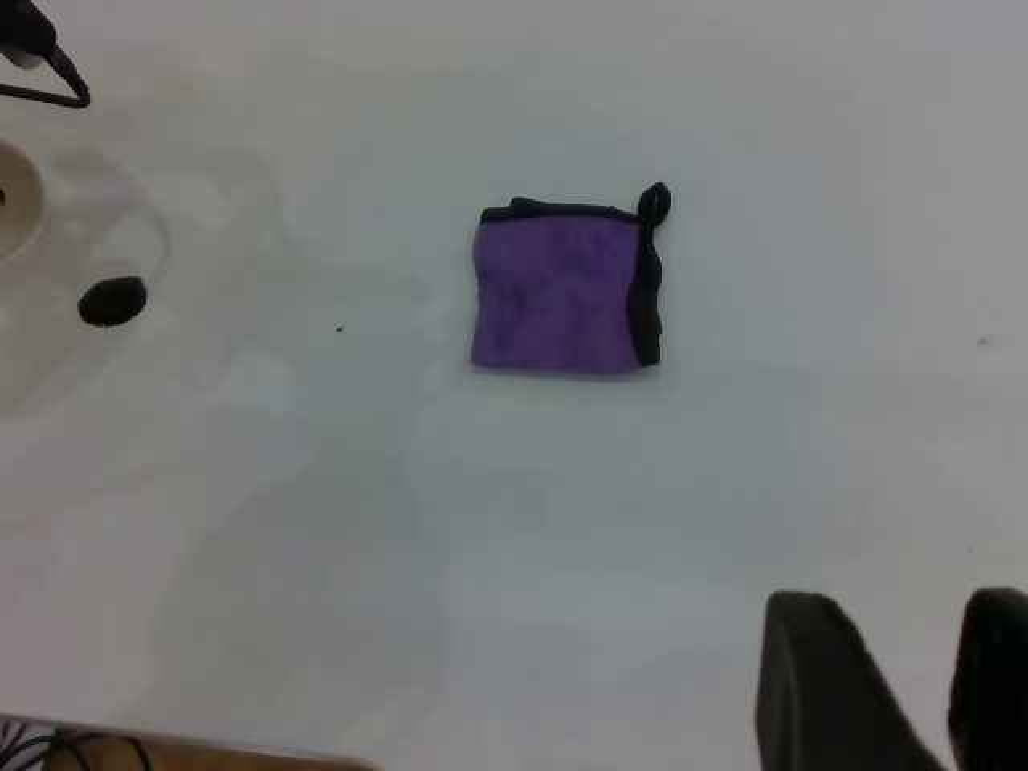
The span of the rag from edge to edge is 11.2 cm.
